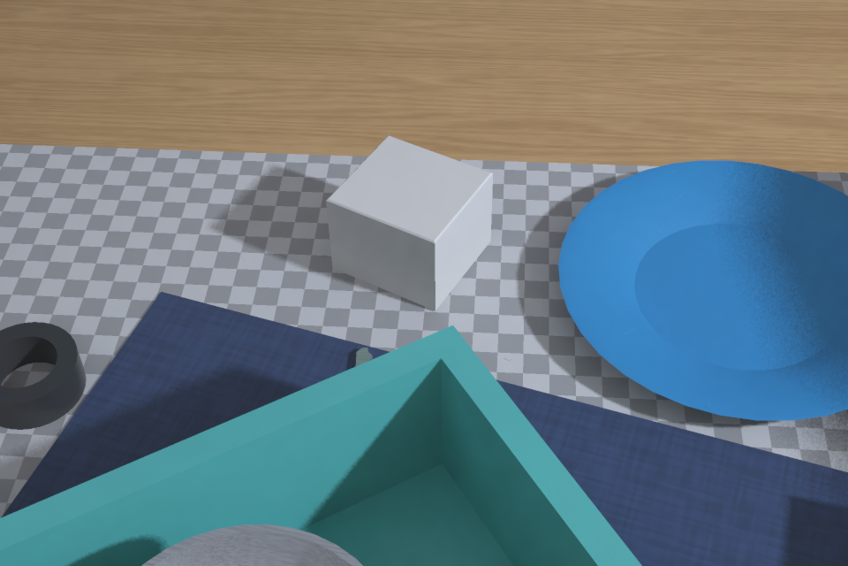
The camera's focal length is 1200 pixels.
How far apart are the plate seen at [717, 286] and the box seen at [411, 221] in real space, point to point? Reply in plain English. roughly 162 millimeters
The spot at [340, 205] to the spot at [314, 478], how far? Reply in plain English. Approximately 155 millimeters.
If I'm looking through this camera, how far away is the plate seen at [717, 286]? Reply in plain English. It's 615 millimeters away.
does the spot at [314, 478] sit closer to the lens than the spot at [572, 312] does
Write 1 for yes and 0 for no. 1
What's the distance from my viewpoint to the box seen at [411, 221]? Reply in plain English. It's 587 millimeters away.
How far is the spot at [234, 405] beyond the spot at [503, 469] as seen from the camera? Reply in plain English. Roughly 99 millimeters farther from the camera.
Can you tell how far the spot at [340, 205] is from the camera? Reply in plain English. Maybe 597 millimeters.
